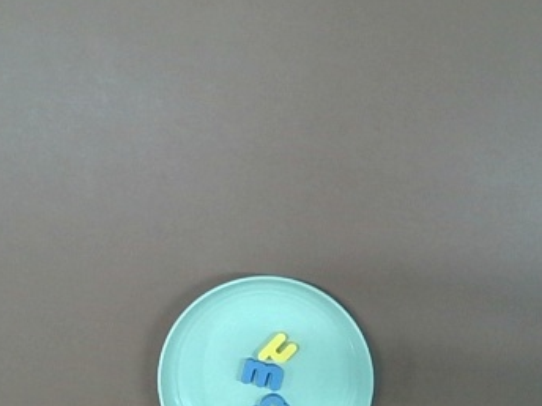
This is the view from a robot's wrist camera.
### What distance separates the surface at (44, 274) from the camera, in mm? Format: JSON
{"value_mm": 573}

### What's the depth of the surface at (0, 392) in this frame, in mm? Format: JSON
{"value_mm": 575}

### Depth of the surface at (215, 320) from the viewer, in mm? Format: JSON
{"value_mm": 574}

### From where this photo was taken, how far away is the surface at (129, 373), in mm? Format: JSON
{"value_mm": 578}

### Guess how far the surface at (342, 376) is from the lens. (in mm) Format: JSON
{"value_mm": 576}

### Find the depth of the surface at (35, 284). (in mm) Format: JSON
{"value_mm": 573}

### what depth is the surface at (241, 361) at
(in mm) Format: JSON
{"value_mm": 577}

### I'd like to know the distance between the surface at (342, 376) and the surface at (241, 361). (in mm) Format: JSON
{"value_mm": 97}

